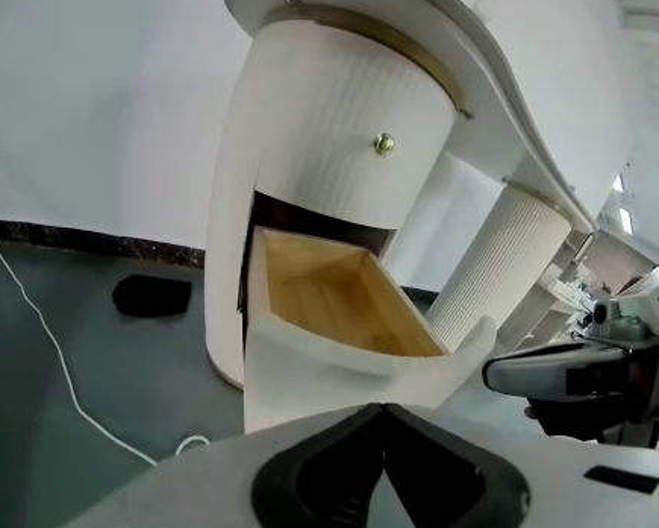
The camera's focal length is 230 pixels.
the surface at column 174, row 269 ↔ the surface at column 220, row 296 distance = 561 mm
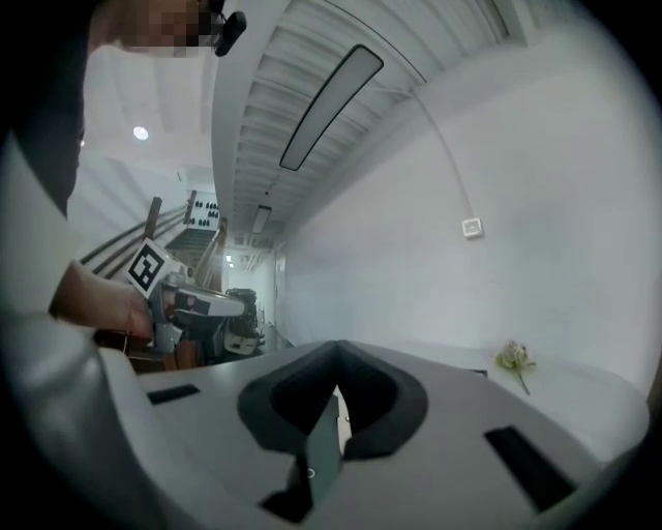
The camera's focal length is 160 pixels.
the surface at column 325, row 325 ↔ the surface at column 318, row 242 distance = 1003 mm
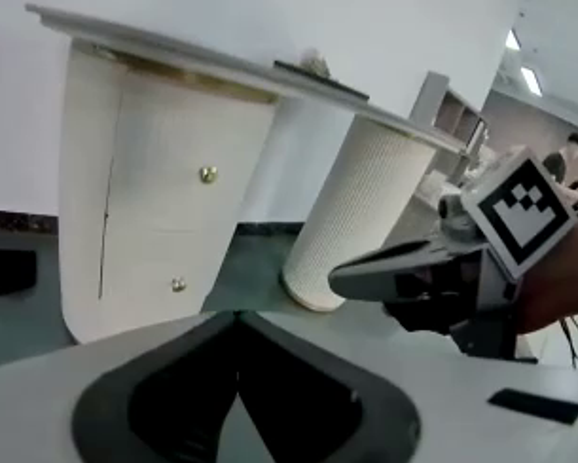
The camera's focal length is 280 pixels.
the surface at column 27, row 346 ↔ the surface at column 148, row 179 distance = 624 mm
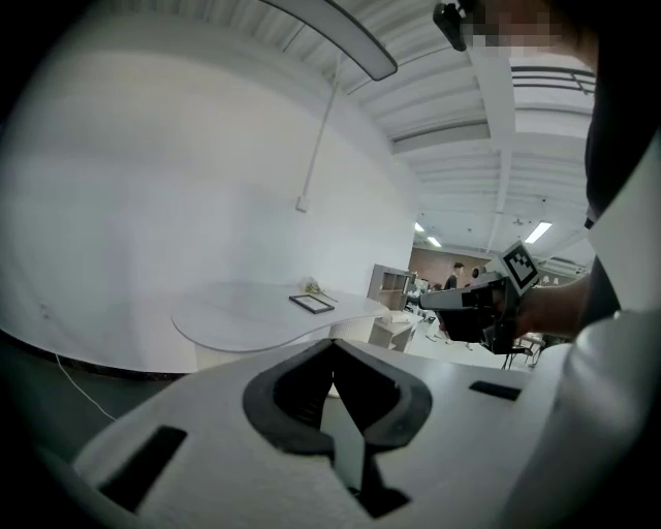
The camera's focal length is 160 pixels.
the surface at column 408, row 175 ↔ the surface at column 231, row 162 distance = 2235 mm
